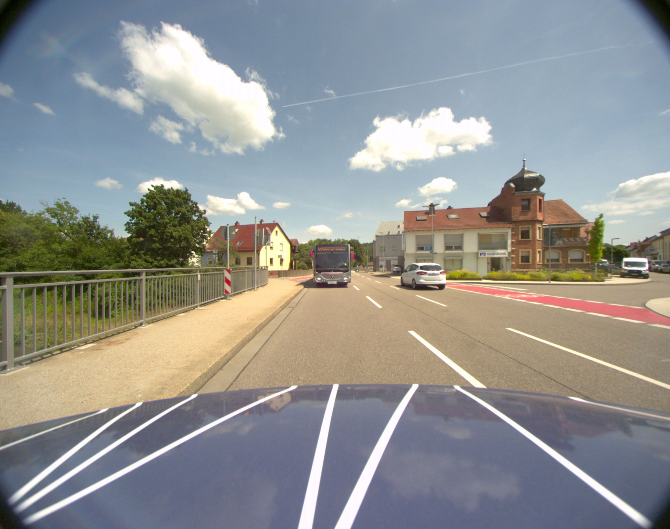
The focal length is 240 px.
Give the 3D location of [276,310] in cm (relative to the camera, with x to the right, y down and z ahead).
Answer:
(-207, 149, 807)

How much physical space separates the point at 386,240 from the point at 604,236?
34543mm

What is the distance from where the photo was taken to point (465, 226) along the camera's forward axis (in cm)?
2878

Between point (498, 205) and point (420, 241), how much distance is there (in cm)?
1222

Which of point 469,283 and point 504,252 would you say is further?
point 504,252

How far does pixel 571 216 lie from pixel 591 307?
3071 cm

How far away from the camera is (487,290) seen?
13839 mm

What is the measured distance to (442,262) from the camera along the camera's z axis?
99.0ft

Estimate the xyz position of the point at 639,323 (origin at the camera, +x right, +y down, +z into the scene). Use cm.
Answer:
(769, 143, 596)

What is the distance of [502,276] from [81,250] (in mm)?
51262

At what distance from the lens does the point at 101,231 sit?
3205 cm

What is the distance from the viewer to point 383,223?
58616 mm

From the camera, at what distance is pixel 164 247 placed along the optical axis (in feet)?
84.4

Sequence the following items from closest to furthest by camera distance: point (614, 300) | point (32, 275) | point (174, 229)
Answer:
point (614, 300) → point (174, 229) → point (32, 275)

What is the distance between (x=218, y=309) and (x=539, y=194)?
34.9 meters

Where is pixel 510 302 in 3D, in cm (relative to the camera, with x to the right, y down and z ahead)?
(707, 142, 955)

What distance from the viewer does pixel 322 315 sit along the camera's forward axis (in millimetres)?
7833

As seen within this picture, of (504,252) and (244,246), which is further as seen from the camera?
(244,246)

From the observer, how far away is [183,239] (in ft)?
90.4

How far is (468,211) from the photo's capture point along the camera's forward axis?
3222cm

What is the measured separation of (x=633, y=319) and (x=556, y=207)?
3475cm

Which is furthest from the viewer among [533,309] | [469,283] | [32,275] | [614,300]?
[32,275]

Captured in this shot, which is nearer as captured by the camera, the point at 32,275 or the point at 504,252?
the point at 504,252
